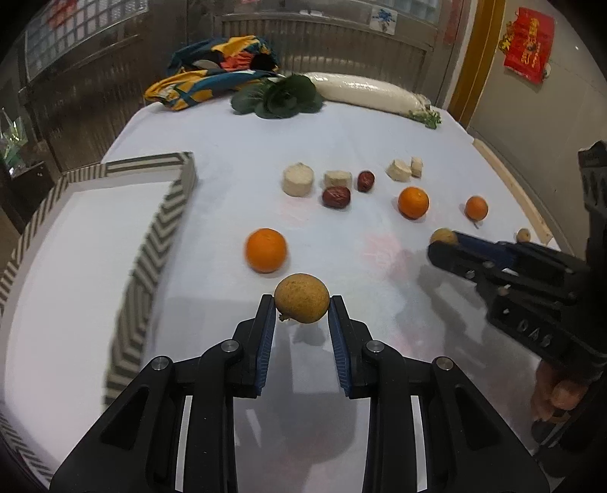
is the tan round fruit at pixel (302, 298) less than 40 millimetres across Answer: yes
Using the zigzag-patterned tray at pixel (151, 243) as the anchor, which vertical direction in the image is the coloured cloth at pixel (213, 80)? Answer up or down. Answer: up
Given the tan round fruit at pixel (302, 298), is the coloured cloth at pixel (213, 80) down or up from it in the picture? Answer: up
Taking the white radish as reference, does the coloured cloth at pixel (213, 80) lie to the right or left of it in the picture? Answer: left
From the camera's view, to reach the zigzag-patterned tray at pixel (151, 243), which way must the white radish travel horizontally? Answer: left
